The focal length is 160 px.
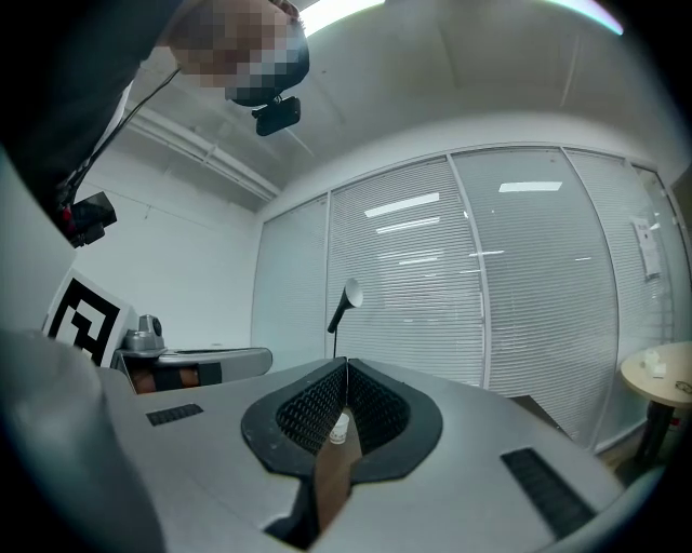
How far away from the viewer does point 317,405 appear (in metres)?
0.075

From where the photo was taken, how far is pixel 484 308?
741 millimetres

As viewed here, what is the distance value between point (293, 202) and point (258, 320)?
1384 mm

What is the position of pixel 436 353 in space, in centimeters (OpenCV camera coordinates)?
(52.5, 44.9, 83.9)

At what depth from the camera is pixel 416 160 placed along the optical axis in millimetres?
1084

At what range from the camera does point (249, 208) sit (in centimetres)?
196.8

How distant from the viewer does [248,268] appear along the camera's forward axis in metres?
1.851

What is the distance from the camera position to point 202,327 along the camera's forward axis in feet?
4.303

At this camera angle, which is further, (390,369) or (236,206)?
(236,206)

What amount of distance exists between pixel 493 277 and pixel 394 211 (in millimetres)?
791

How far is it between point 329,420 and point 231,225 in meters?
2.303

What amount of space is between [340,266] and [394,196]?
2.272 ft

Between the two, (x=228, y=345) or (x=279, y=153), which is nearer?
(x=228, y=345)

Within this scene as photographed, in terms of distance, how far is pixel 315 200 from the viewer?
5.161 ft

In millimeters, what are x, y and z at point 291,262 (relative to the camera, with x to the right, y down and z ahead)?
(-545, -141, 1561)

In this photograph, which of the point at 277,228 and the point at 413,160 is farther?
the point at 277,228

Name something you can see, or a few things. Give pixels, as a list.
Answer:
- white cup (342, 429)

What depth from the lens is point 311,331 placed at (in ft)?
4.244
